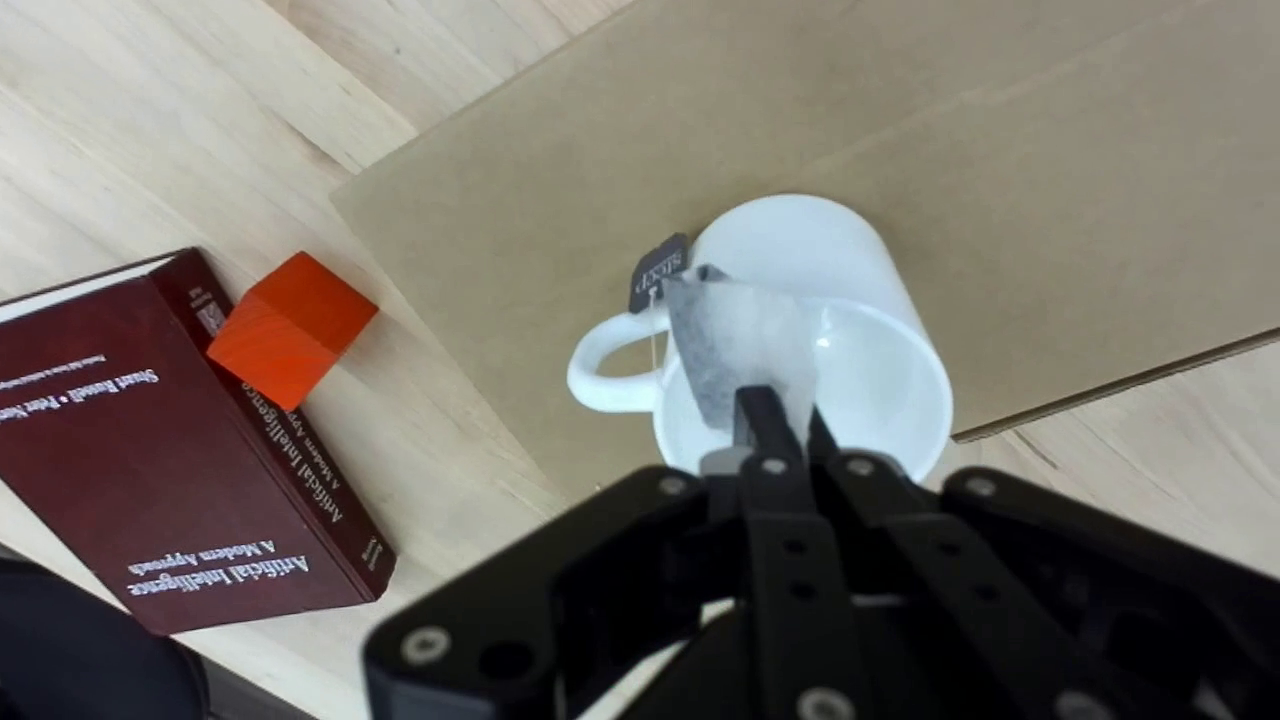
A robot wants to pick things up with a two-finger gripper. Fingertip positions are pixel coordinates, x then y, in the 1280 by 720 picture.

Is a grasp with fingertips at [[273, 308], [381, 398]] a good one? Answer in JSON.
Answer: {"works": false, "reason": "finger_hits_object"}

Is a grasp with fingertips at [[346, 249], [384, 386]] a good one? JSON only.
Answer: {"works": false, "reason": "slips"}

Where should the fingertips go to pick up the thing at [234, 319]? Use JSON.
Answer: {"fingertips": [[241, 281], [357, 370]]}

